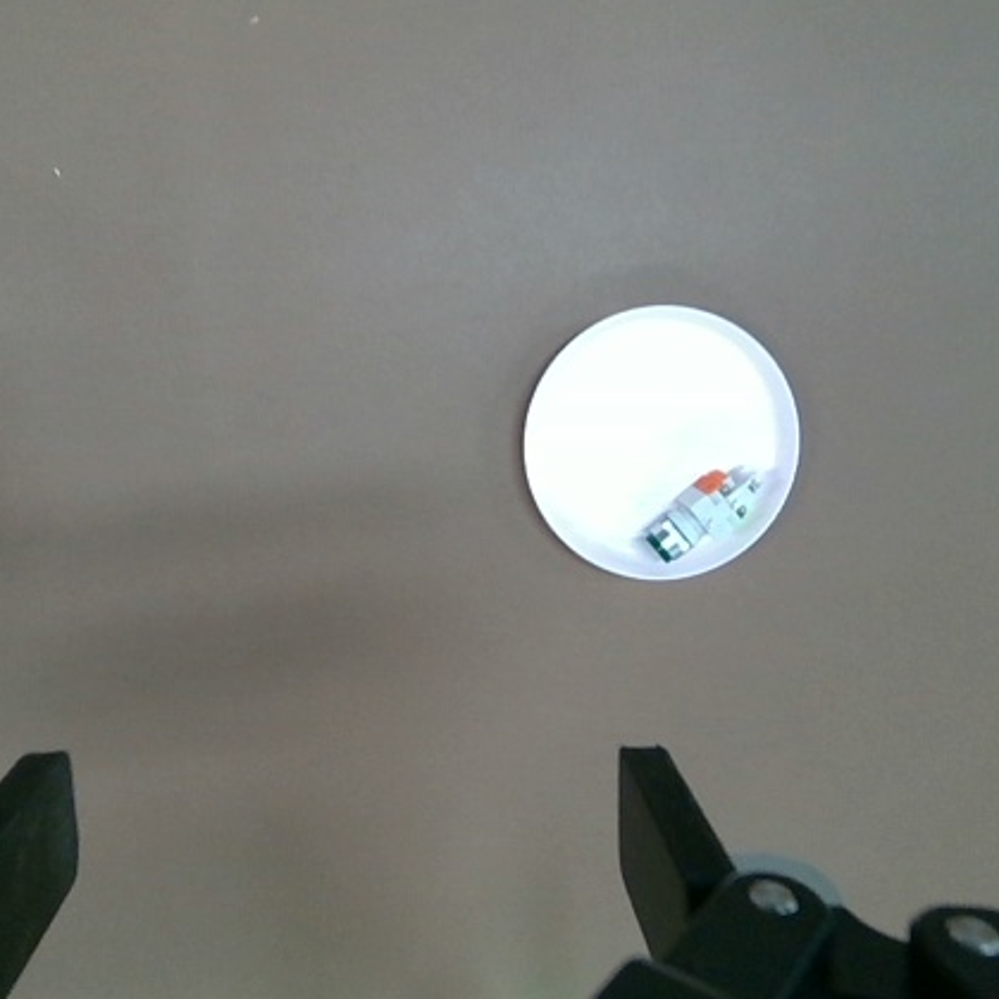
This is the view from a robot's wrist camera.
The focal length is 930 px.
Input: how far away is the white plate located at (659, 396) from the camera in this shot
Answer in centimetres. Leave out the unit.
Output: 62.4
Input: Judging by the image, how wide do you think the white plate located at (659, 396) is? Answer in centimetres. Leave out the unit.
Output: 18.3
